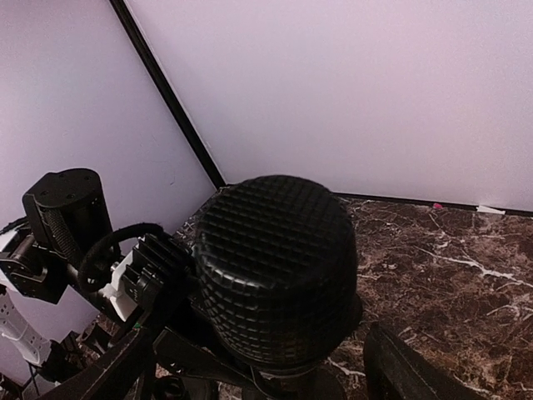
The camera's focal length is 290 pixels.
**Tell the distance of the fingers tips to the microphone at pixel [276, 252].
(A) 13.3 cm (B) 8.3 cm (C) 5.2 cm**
C

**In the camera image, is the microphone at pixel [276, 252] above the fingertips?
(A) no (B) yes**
B

